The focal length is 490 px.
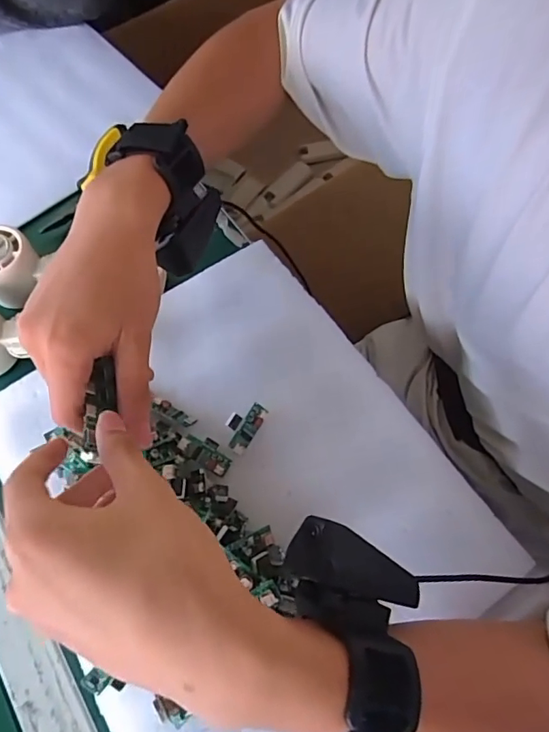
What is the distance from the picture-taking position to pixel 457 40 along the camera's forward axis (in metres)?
0.244

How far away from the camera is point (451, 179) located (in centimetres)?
29.1

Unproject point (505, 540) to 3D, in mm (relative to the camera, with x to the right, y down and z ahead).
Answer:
(154, 116, 330)

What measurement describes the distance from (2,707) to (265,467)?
0.796 feet

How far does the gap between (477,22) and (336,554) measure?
0.846 ft

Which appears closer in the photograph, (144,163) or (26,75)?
(144,163)

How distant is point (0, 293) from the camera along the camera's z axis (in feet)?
1.408

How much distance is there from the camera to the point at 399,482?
0.348m

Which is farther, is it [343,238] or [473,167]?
[343,238]

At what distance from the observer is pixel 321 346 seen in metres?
0.396

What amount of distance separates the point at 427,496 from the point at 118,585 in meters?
0.230

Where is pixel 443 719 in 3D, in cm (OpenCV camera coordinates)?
(7.3, 15.1, 21.2)

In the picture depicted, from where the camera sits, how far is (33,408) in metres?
0.391

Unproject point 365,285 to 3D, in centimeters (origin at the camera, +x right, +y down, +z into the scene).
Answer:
(10.9, -9.6, 59.4)

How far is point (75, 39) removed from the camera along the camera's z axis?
605 millimetres

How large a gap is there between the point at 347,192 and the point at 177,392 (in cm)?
33.4

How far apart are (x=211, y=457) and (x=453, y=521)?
0.172m

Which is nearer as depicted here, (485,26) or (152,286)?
(485,26)

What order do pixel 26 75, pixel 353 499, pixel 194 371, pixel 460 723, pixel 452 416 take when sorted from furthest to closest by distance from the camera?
1. pixel 26 75
2. pixel 452 416
3. pixel 194 371
4. pixel 353 499
5. pixel 460 723

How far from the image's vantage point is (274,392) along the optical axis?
0.380 m

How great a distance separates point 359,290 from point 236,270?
0.689 feet

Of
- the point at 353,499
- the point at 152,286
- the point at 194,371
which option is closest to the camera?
the point at 152,286

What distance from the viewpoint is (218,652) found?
0.586 ft
